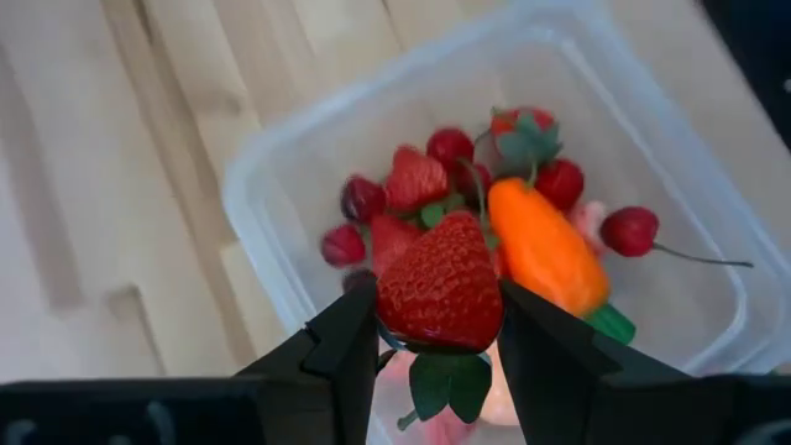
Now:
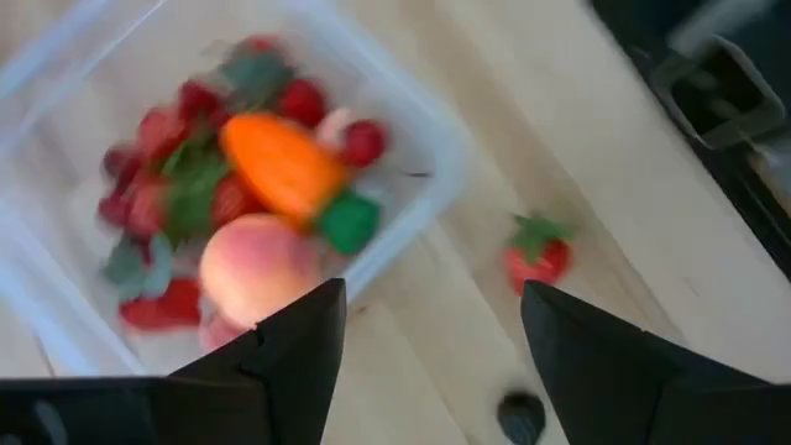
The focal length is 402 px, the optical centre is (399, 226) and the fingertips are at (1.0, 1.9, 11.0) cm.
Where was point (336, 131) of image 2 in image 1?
[596, 227]
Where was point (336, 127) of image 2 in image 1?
[596, 223]
